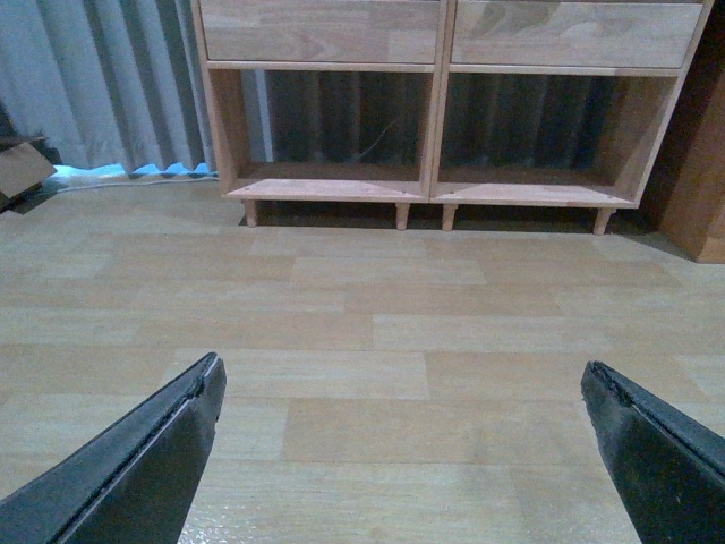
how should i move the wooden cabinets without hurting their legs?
lift them, don't drag them
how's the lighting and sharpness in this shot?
it's a bit dim and grainy toward the back, with some glare on the floor up close.
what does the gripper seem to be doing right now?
it doesn't seem to be handling anything, just held open over the floor.
how far between the surface at (376, 474) and the shelf at (436, 113)
Roughly 0.877 m in a straight line.
Pick the nearer of the surface at (566, 266) and the surface at (258, 374).
The nearer one is the surface at (258, 374).
